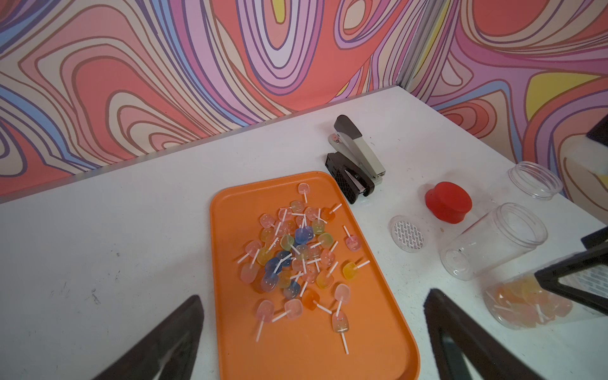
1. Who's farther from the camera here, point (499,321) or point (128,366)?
point (499,321)
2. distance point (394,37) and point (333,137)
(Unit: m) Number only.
0.365
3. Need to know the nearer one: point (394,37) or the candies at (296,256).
candies at (296,256)
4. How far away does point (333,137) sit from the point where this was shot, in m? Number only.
0.486
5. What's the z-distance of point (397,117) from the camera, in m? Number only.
0.576
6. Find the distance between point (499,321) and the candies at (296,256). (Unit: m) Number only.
0.292
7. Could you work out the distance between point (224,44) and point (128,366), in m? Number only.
0.451
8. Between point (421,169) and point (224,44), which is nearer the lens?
point (224,44)
